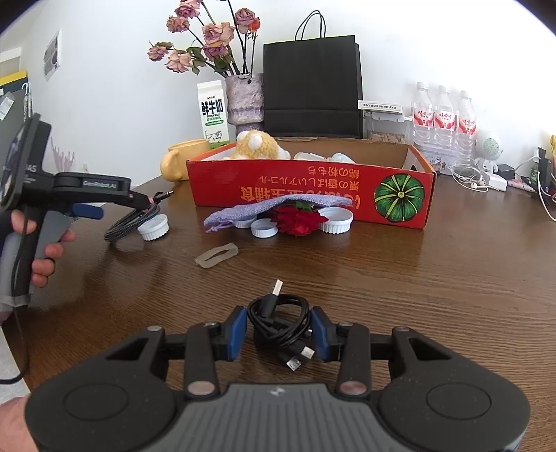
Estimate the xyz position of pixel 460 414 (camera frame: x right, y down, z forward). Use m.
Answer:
(0.041, 0.037, 0.038)

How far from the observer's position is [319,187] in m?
0.297

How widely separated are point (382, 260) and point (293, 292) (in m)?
0.095

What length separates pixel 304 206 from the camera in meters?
0.252

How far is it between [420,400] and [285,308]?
0.131 m

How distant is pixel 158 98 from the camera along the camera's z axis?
846mm

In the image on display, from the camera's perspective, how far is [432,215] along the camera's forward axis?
0.315 metres

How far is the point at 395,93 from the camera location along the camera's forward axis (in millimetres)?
557

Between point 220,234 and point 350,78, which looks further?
point 350,78

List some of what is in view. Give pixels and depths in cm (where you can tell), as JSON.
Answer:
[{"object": "red fabric flower", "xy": [297, 221], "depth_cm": 25.6}, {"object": "translucent band", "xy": [217, 256]}]

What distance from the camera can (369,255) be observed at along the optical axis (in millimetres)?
243

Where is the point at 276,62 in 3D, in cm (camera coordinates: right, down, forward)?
(-0.5, -49.5, 54.7)

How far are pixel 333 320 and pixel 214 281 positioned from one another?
4.25 inches

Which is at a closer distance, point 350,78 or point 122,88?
point 350,78

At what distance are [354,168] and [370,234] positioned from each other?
7.5 cm

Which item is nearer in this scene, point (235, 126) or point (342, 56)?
point (342, 56)

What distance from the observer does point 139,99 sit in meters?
0.879

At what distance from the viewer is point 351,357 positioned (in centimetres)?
7.0
